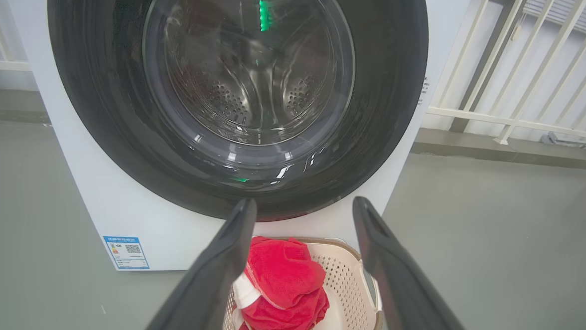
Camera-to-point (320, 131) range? Maybe 441 millimeters.
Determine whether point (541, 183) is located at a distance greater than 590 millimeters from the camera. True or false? true
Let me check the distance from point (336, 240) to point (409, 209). Just about 553 millimeters.
